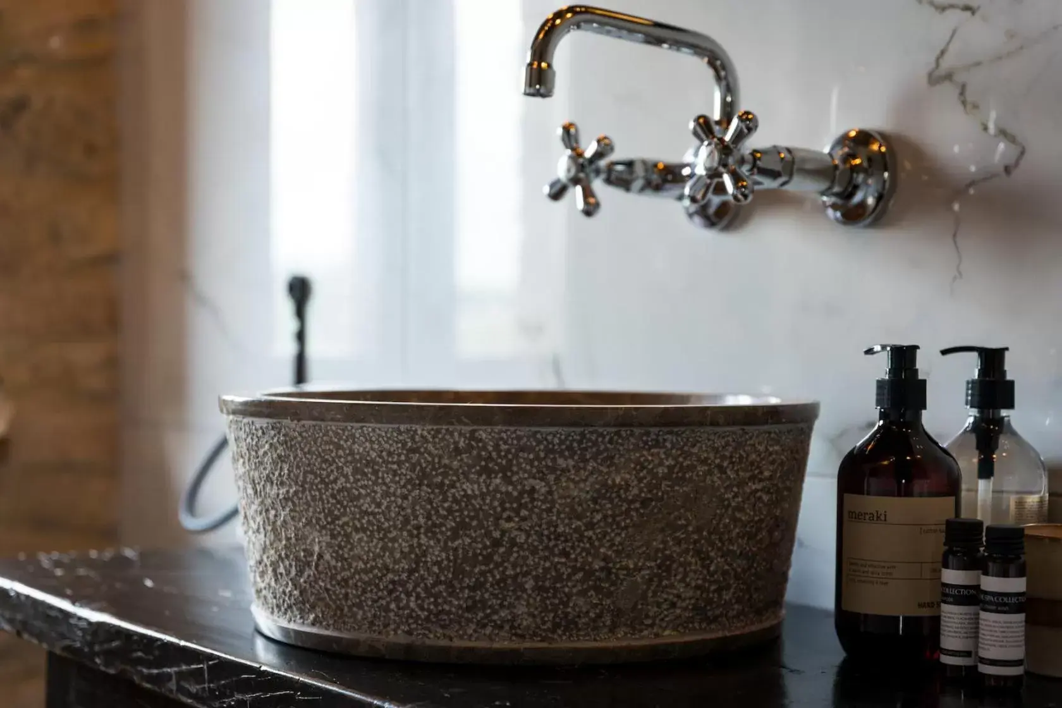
1. Would the amber soap dispenser bottle at column 894, row 526 go between two walls 0.6ft apart? Return a boolean.
True
2. The stone vessel sink at column 518, row 521 — how long is it (feet)? Tell me briefly.
Roughly 1.2ft at its longest.
3. How much does the amber soap dispenser bottle at column 894, row 526 measure along its longest side (feet)? Tell me briefly.
Estimated 0.7ft.
